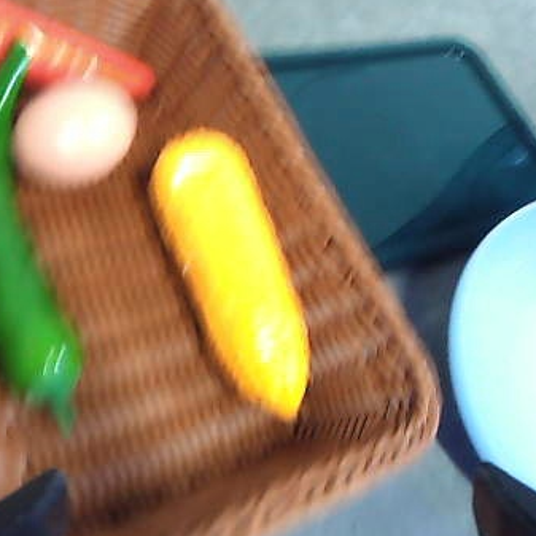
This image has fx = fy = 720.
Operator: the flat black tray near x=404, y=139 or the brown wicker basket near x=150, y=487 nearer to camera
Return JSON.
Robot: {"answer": "brown wicker basket"}
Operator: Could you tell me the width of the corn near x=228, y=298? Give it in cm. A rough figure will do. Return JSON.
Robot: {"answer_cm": 5}
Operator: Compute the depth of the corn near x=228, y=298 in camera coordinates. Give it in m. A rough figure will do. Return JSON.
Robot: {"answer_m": 0.32}
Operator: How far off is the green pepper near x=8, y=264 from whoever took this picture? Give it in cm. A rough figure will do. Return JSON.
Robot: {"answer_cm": 29}
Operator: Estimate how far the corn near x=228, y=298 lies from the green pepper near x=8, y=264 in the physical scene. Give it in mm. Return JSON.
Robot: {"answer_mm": 91}
